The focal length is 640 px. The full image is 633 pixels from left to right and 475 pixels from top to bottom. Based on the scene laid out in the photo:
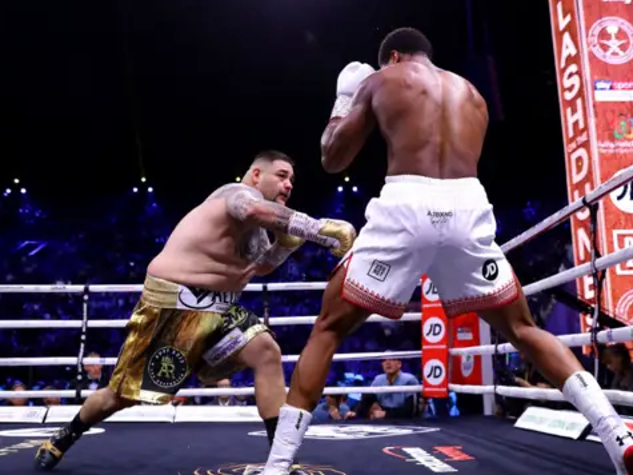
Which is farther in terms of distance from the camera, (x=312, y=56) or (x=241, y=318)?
(x=312, y=56)

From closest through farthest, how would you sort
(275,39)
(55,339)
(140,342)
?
(140,342)
(275,39)
(55,339)

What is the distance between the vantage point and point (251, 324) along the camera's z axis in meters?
2.18

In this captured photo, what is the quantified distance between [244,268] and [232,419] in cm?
198

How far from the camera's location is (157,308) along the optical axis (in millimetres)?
2114

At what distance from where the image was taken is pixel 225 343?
2145 millimetres

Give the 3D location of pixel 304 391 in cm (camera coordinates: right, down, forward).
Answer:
(-3, 39, 163)

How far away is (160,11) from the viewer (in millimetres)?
8345

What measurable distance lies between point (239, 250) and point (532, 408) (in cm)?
187

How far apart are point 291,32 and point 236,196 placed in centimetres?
742

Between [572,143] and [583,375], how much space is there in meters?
4.13

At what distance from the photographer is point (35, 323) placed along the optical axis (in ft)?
13.2

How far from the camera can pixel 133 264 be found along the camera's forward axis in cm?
1235

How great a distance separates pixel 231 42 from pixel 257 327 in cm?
777

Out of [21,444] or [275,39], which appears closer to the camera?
[21,444]

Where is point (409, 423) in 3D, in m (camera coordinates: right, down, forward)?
(0.53, 1.06, 3.59)

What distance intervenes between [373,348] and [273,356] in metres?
9.33

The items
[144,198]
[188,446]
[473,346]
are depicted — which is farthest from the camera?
[144,198]

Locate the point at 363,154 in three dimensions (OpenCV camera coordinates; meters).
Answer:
(0.85, -1.52, 11.71)

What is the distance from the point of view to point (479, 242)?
162 cm

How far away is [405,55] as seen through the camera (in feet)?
6.06

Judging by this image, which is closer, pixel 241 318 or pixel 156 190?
pixel 241 318

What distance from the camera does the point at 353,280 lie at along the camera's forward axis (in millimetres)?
1633
